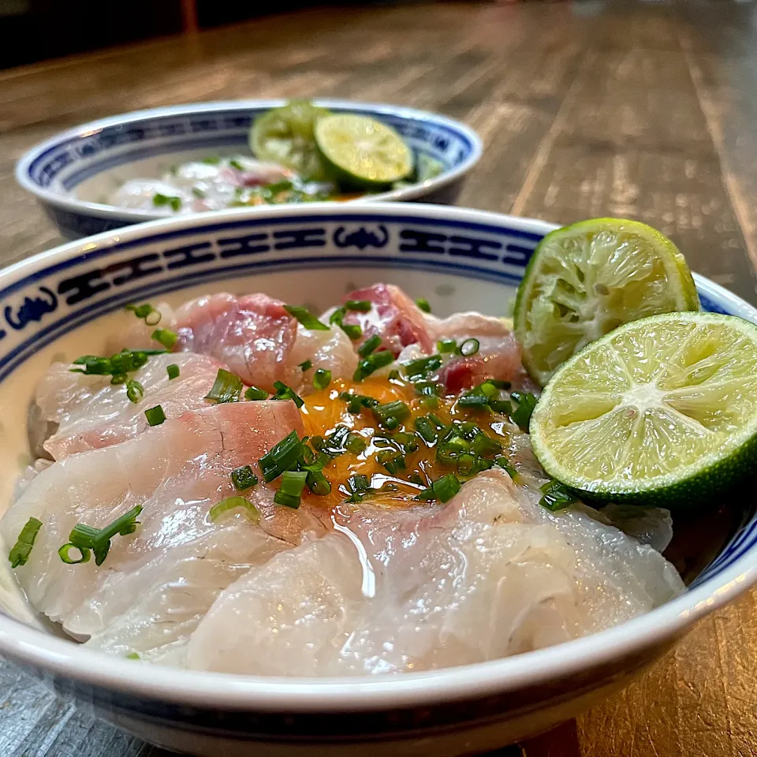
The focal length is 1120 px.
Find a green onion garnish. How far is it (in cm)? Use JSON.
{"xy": [103, 534], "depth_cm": 16.1}
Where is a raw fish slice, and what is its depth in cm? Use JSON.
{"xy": [432, 589], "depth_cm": 15.4}
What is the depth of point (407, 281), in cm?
23.7
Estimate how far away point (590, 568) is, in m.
0.158
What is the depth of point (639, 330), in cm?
17.6
